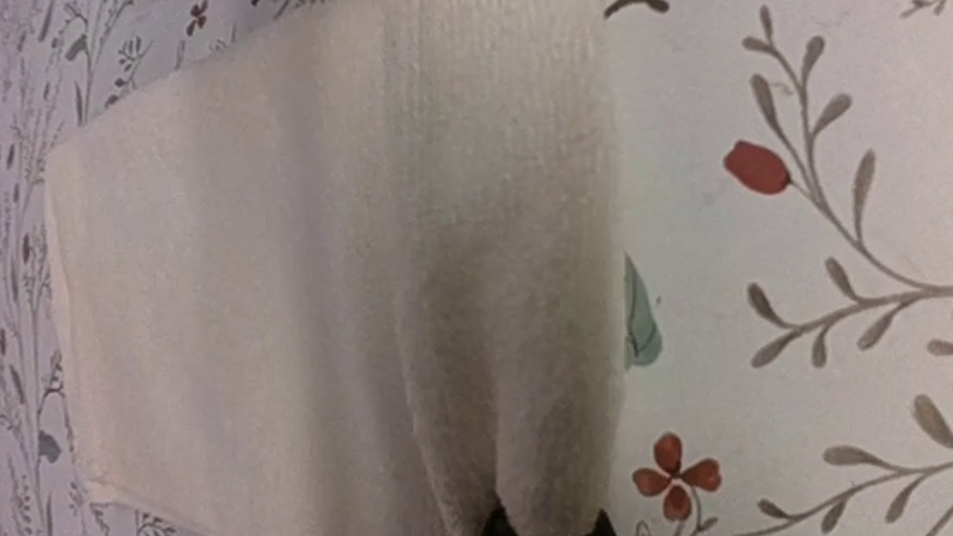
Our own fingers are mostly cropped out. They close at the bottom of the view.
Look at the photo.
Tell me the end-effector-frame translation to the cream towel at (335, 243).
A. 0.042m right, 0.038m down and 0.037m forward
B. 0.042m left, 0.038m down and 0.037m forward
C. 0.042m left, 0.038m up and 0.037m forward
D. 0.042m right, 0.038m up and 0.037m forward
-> C
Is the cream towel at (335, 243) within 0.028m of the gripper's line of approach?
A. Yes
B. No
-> B
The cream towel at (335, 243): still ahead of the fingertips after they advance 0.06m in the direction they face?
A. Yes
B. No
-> B
